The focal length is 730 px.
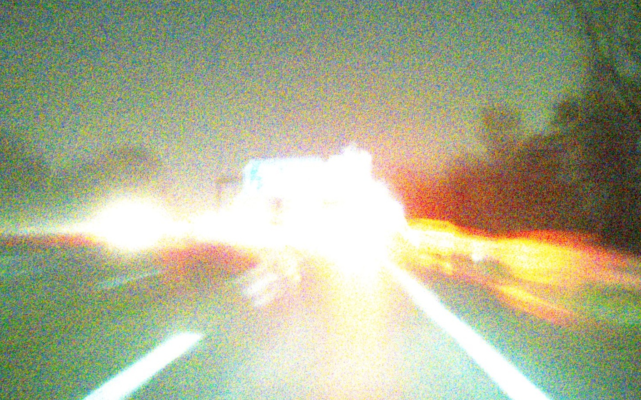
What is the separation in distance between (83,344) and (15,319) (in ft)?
9.95

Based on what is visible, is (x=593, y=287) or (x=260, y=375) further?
(x=593, y=287)

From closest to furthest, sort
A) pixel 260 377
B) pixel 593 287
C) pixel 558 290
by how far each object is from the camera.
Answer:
pixel 260 377 < pixel 593 287 < pixel 558 290

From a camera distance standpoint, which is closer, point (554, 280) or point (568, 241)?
point (554, 280)

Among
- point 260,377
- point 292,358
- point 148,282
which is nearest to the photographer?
point 260,377

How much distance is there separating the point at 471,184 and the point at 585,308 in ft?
81.4

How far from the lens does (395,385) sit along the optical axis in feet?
23.1

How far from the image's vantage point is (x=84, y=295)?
15581 mm

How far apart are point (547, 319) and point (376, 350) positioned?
13.4 ft

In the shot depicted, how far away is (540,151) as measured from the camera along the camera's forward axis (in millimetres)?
36165

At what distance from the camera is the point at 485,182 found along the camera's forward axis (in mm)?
37737

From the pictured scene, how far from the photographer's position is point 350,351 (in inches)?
345

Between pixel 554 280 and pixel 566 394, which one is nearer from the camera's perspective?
pixel 566 394

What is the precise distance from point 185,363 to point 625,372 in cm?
477

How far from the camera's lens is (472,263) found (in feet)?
89.9

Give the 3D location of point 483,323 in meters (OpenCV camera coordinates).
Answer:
(2.49, 1.80, 11.01)

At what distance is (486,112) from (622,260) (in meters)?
24.5

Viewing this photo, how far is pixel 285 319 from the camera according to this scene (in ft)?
38.6

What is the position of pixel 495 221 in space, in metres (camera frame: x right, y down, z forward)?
(8.93, 1.08, 36.97)

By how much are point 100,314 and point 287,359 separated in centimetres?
528

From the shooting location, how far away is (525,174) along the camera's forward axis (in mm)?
36115

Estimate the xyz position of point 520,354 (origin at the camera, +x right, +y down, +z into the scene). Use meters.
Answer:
(2.33, 1.72, 8.36)

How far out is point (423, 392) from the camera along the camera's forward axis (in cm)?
665
